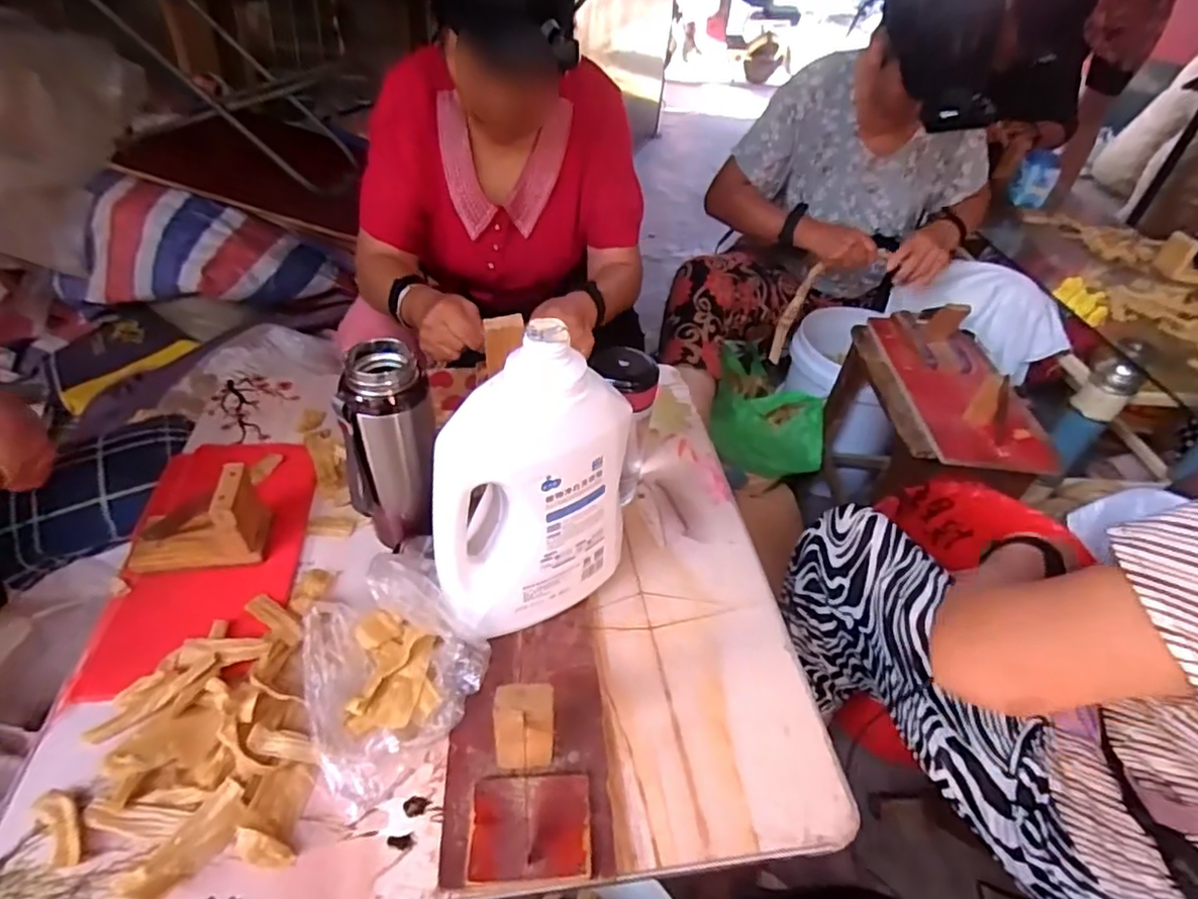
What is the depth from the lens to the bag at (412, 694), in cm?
49.3
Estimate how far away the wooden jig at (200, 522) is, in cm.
59.7
